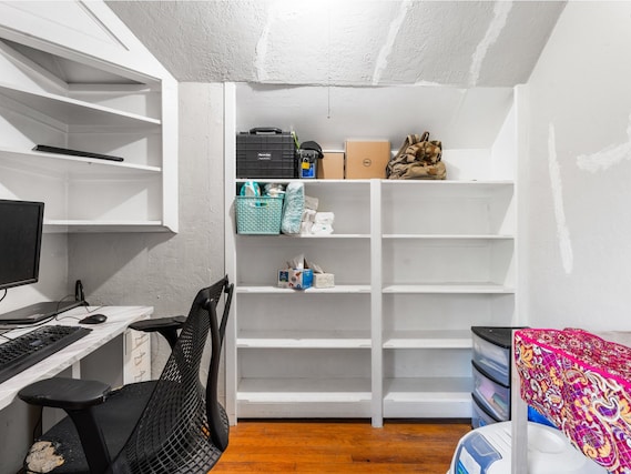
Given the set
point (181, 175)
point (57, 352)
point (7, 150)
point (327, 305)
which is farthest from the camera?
point (327, 305)

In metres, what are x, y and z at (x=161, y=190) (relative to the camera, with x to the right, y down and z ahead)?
(-0.95, -0.29, 1.84)

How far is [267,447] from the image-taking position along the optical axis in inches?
66.2

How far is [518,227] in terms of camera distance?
203 centimetres

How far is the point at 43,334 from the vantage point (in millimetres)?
1119

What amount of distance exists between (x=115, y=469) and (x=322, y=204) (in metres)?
1.83

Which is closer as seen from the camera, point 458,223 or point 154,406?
point 154,406

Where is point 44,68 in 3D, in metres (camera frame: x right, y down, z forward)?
(-1.49, -0.93, 1.61)

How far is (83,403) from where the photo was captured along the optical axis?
0.66m

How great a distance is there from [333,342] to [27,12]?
230 cm

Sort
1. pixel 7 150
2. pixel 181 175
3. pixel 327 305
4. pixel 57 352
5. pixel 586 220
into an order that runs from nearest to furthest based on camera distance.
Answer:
1. pixel 57 352
2. pixel 7 150
3. pixel 586 220
4. pixel 181 175
5. pixel 327 305

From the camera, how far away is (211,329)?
0.89 meters

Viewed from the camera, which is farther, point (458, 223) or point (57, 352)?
point (458, 223)

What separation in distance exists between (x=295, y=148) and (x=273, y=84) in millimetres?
414

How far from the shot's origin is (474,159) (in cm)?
235

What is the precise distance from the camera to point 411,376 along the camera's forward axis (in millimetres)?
2310

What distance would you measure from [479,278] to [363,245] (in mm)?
899

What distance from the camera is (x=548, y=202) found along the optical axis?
1784 mm

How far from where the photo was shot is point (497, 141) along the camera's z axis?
227 cm

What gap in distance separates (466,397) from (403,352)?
46 cm

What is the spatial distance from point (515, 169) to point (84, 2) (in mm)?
2585

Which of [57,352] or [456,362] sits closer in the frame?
[57,352]

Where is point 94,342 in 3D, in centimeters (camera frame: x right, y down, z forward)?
(-87, 41, 116)
